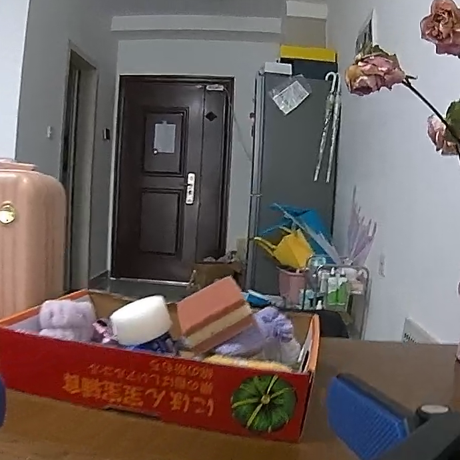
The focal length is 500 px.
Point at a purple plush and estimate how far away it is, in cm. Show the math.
Pixel: (67, 321)
Edges: (37, 322), (96, 319)
Size in the image = √((96 - 37)² + (322 - 319)²) = 59 px
Physical size ≈ 6.5 cm
Depth = focal length × physical size / size in the image = 500 × 6.5 / 59 = 55.1 cm
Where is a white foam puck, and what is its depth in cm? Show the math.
Pixel: (142, 321)
Edges: (111, 331), (169, 313)
Size in the image = √((169 - 111)² + (331 - 313)²) = 61 px
Physical size ≈ 6.4 cm
Depth = focal length × physical size / size in the image = 500 × 6.4 / 61 = 52.5 cm
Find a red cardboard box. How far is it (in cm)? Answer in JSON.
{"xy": [160, 389], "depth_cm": 45.4}
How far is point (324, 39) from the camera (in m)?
3.527
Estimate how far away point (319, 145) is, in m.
3.081
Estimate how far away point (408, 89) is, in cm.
164.7
